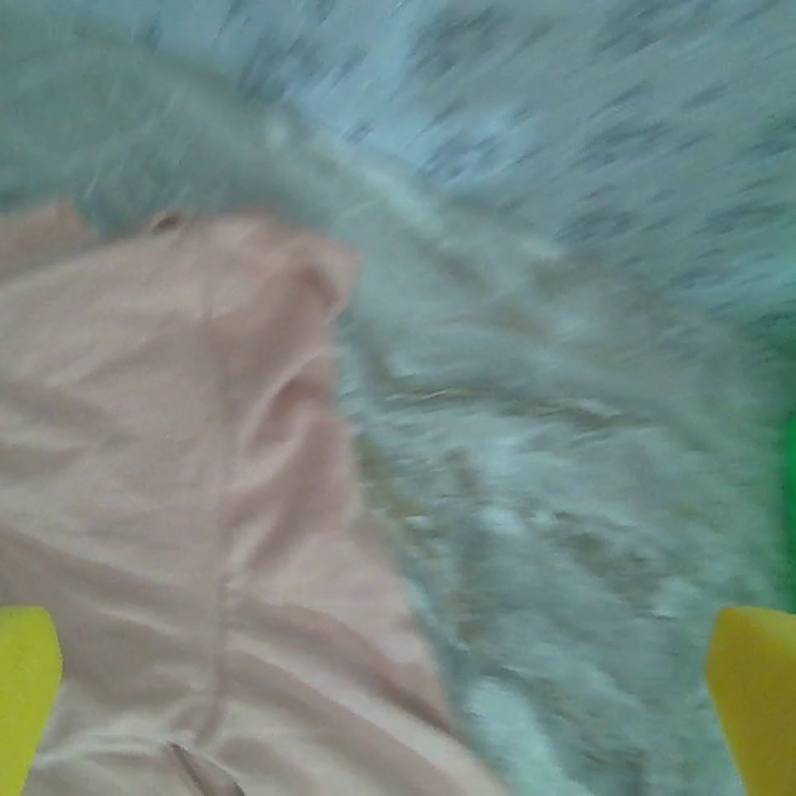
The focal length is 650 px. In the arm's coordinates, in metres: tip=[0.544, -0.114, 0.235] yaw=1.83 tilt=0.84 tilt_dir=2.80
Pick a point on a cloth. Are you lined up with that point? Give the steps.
Cloth: at (88, 430)
Going straight down, the gripper lands at: (106, 573)
Gap right in the image ≈ -0.012 m
Gap up in the image ≈ 0.060 m
Image right, in the arm's axes = (cos(yaw), sin(yaw)) = (cos(1.83), sin(1.83)) = (-0.256, 0.967)
Image up, in the arm's axes = (-sin(yaw), cos(yaw)) = (-0.967, -0.256)
Move = gap right × image right + gap up × image up = -0.012 × (-0.256, 0.967) + 0.060 × (-0.967, -0.256) = (-0.055, -0.027) m
Goal = tip + move = (0.544, -0.114) + (-0.055, -0.027) = (0.489, -0.141) m
Distance to move = √((-0.055)² + (-0.027)²) = 0.061 m
Lined up (within 0.02 m)? 0.061 ≥ 0.02, so no
